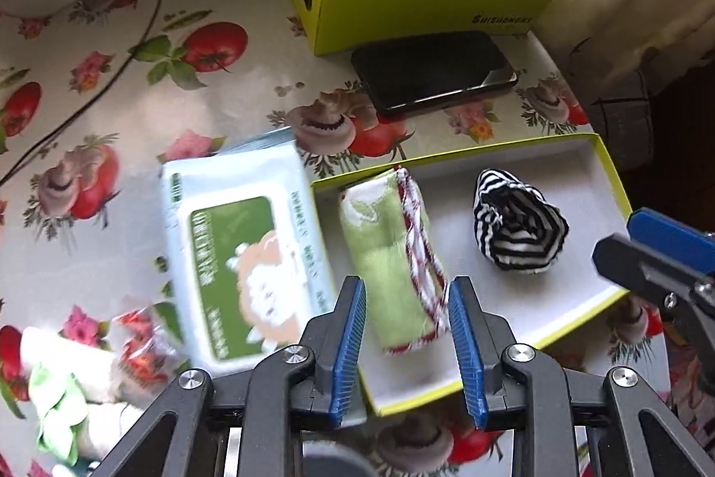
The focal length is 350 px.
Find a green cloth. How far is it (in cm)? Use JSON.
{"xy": [372, 223], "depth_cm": 21.7}
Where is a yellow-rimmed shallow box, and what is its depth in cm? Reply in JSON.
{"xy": [571, 169], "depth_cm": 32.3}
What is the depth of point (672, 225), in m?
0.14
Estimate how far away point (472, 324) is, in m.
0.09
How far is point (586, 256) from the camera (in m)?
0.29
